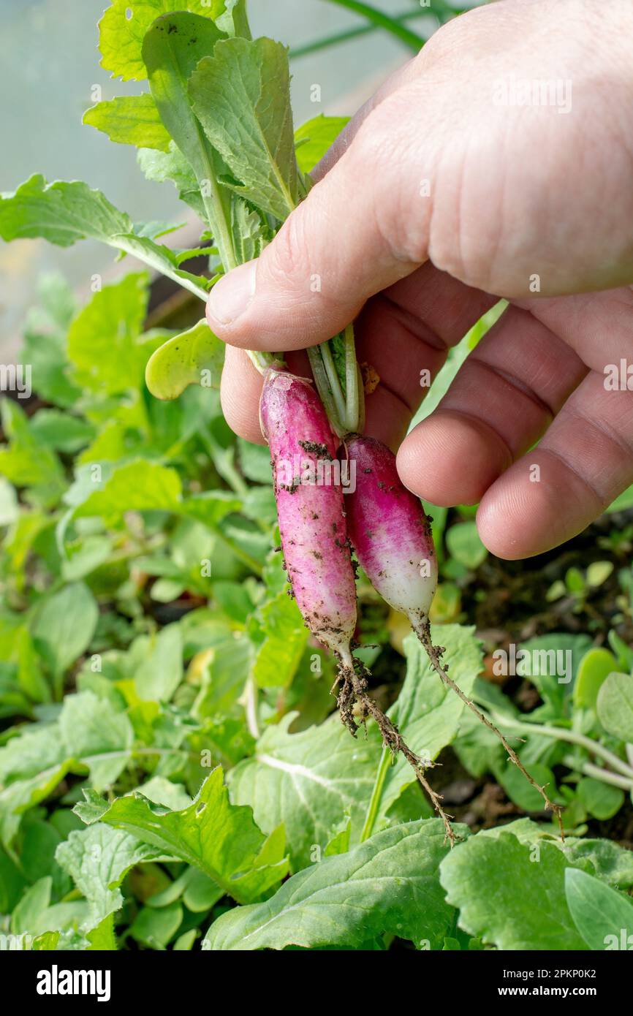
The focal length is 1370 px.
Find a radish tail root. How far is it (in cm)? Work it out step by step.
Location: (450, 683)
Endpoints: (411, 620), (564, 838)
Span in pixels = √((564 - 411)² + (838 - 620)²) = 266 px
Actual span ≈ 6.0 cm
Distance from the camera = focal length · actual span / span in pixels = 1370 · 6.0 / 266 = 30.9 cm
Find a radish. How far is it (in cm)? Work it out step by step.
Location: (404, 562)
Endpoints: (349, 437), (563, 836)
Span in pixels = √((563 - 349)² + (836 - 437)²) = 453 px
Actual span ≈ 10.4 cm
Distance from the camera = focal length · actual span / span in pixels = 1370 · 10.4 / 453 = 31.5 cm
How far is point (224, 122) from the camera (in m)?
0.297
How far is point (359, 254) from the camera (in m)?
0.284
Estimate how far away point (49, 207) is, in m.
0.332
